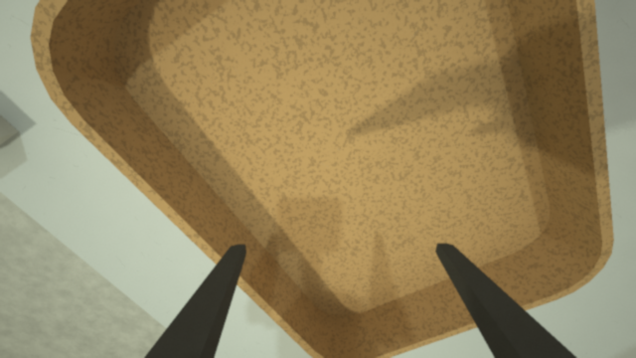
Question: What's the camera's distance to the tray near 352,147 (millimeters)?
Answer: ~183 mm

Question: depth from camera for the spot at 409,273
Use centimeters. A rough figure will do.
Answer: ~24 cm

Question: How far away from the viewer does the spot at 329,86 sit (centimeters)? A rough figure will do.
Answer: ~16 cm

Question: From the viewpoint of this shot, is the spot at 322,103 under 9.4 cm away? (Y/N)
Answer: N

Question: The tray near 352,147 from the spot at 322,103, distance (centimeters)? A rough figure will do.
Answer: ~4 cm

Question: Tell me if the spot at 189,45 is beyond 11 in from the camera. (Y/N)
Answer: N

